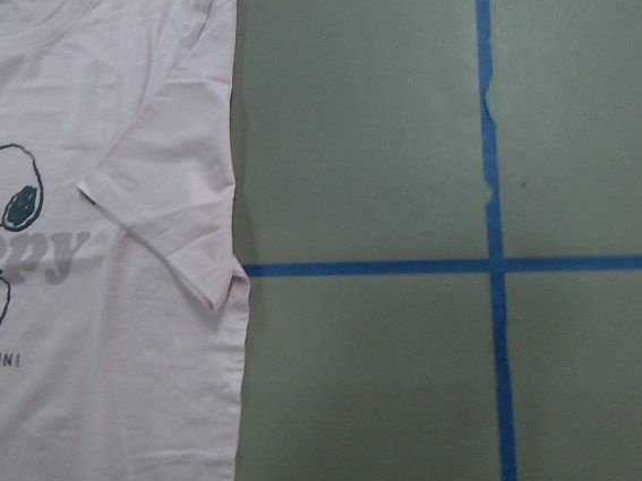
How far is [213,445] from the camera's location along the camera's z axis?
36.7 cm

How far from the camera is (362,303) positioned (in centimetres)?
36.7

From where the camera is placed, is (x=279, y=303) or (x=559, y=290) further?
(x=279, y=303)

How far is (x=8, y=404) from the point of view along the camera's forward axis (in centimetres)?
40.2

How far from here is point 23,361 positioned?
40.9cm

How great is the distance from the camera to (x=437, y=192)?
0.37 metres

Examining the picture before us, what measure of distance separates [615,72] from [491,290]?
17.8 cm

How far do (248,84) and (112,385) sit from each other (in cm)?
25.5

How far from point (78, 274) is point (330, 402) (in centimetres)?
22.3

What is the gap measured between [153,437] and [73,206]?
0.645 feet

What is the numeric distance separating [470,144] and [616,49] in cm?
12.2

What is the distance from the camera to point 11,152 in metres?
0.46

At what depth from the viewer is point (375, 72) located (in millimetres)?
403

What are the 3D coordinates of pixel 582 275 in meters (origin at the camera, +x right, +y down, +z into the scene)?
(0.172, 0.023, 0.342)

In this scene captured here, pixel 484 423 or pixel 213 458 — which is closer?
pixel 484 423

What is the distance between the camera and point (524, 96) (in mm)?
375

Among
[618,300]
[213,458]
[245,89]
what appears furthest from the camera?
[245,89]

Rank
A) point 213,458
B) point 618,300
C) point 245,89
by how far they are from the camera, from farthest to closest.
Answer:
point 245,89
point 213,458
point 618,300

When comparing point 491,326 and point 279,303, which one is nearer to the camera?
point 491,326

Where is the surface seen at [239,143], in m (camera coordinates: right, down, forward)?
(-0.064, -0.077, 0.414)

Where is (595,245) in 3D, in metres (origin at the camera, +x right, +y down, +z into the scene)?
(0.182, 0.003, 0.344)

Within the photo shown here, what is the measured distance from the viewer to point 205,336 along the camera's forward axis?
1.261 ft

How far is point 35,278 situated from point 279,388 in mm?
220
